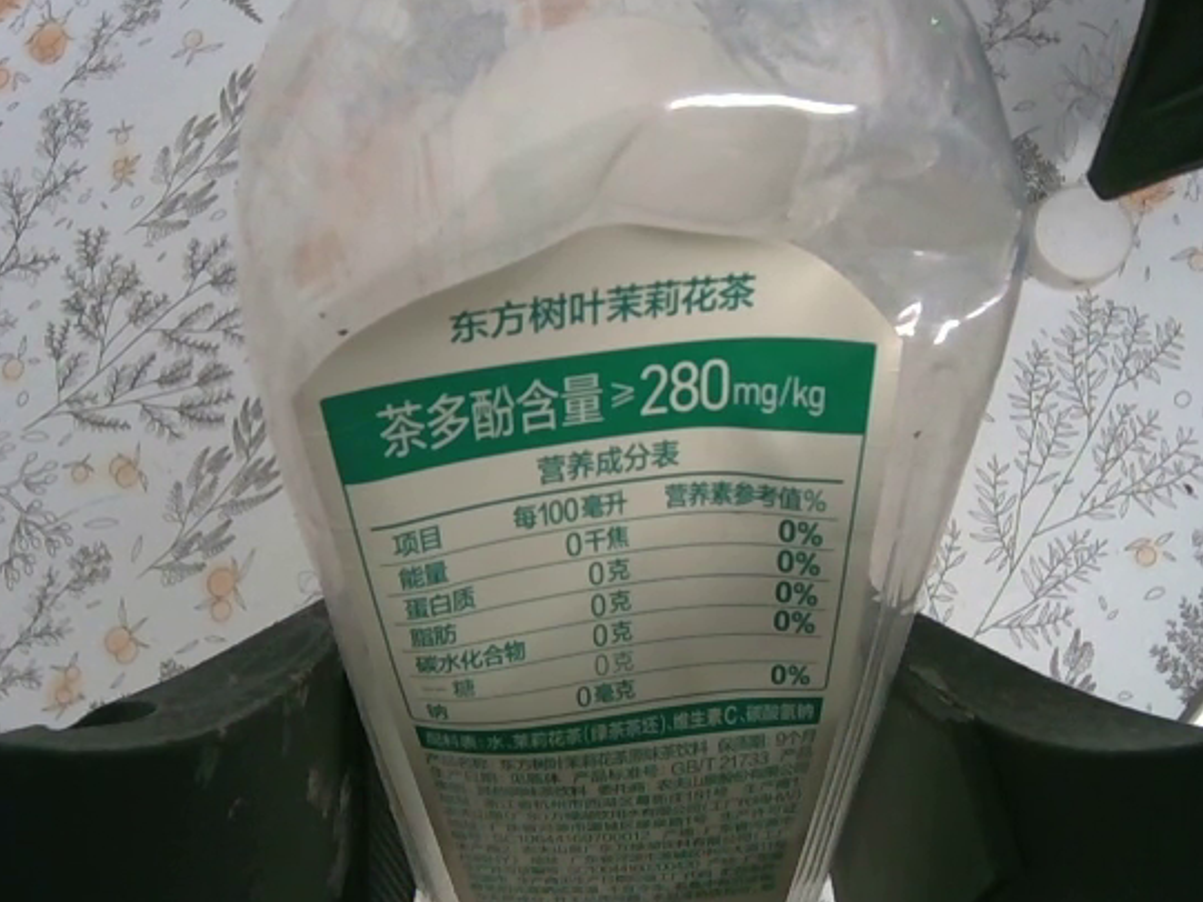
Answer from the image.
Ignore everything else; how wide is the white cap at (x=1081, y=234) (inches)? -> 1.5 inches
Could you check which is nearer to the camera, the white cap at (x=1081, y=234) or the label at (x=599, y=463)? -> The label
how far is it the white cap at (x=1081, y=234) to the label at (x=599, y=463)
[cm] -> 33.6 centimeters
